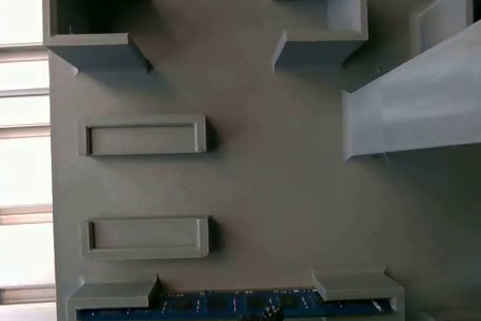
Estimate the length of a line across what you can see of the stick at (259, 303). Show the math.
Actual size ≈ 13.3 cm
Endpoints: (81, 309), (389, 300)
Size in the image = √((389 − 81)² + (309 − 300)²) = 308 px
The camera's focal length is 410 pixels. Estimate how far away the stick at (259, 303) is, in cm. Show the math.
Distance = focal length × actual size ÷ size in the image = 410 × 13.3 ÷ 308 = 17.7 cm
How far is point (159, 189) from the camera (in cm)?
19.4
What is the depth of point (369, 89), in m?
0.169
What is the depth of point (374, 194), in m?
0.198
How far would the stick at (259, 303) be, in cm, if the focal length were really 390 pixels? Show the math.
Distance = focal length × actual size ÷ size in the image = 390 × 13.3 ÷ 308 = 16.8 cm
